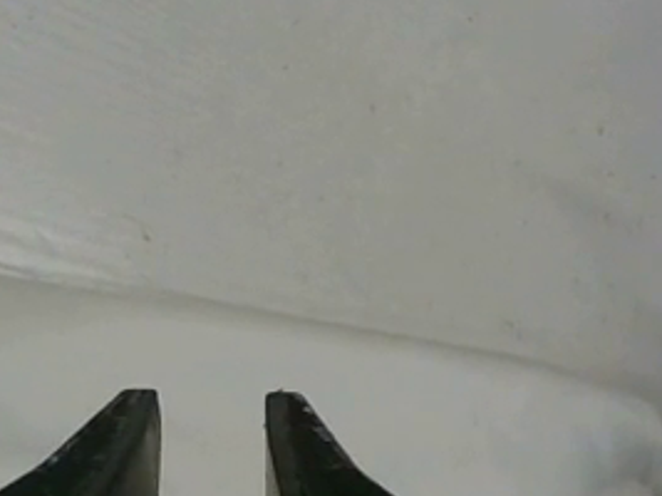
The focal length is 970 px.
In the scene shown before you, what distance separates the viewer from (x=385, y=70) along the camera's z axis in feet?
1.116

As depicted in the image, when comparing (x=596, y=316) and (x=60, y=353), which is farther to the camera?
(x=596, y=316)

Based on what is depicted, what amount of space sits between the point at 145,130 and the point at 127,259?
0.036m

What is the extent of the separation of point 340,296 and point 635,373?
200mm

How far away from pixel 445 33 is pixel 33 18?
178 millimetres

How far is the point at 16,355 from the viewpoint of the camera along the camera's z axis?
0.721 ft

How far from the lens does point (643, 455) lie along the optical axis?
445 millimetres

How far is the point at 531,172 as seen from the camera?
1.323 feet

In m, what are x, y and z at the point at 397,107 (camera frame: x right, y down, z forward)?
(0.023, -0.048, 0.342)

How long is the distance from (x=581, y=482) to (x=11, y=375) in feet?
0.866

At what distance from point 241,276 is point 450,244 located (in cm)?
10.4

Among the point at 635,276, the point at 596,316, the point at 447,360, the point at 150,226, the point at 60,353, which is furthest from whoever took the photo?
the point at 635,276

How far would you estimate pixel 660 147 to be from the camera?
50.0 cm

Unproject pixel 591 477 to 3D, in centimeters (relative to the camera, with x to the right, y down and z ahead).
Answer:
(10.8, 9.6, 40.8)

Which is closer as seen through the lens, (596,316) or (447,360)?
(447,360)

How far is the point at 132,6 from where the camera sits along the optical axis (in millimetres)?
261

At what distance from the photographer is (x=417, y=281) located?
338 mm

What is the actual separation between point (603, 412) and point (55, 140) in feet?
0.916

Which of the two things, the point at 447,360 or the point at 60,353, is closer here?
the point at 60,353

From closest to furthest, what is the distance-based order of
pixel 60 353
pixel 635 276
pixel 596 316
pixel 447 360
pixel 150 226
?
pixel 60 353 → pixel 150 226 → pixel 447 360 → pixel 596 316 → pixel 635 276

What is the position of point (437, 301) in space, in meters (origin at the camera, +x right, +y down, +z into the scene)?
(0.037, 0.019, 0.345)

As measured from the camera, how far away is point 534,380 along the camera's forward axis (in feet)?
1.261

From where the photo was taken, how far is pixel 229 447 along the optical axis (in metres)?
0.264
